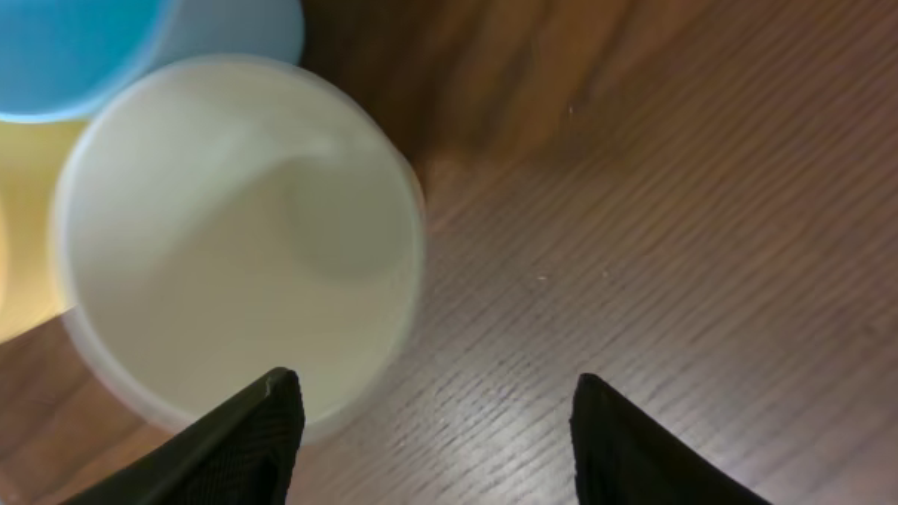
If the robot turns its camera a little to the left, does the yellow cup located at (14,155) move toward the middle of the view? Answer: yes
Scrolling through this picture from its upper end, which of the yellow cup located at (14,155) or the blue cup located at (67,30) do you come across first? Answer: the blue cup
Turn the image a quarter turn anticlockwise: which of the blue cup located at (67,30) or the yellow cup located at (14,155) is then nearer the right-hand edge? Answer: the yellow cup
